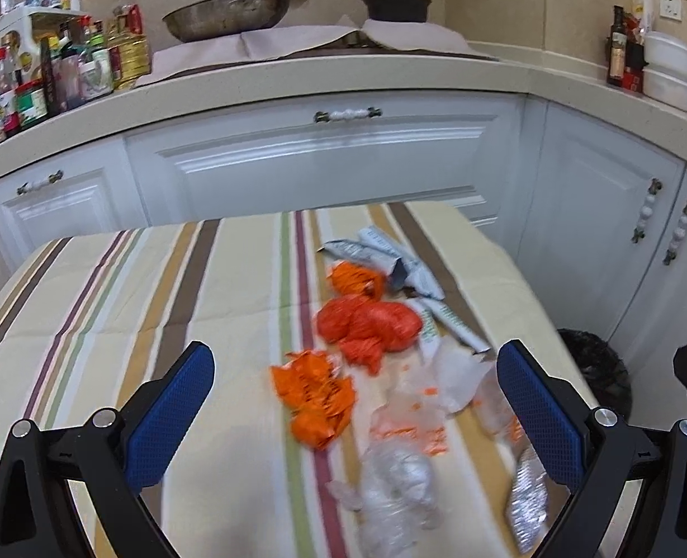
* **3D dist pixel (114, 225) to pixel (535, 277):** 924mm.
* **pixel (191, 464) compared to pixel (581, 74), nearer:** Pixel (191, 464).
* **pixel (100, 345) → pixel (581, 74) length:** 1132mm.
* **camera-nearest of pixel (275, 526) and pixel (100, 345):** Pixel (275, 526).
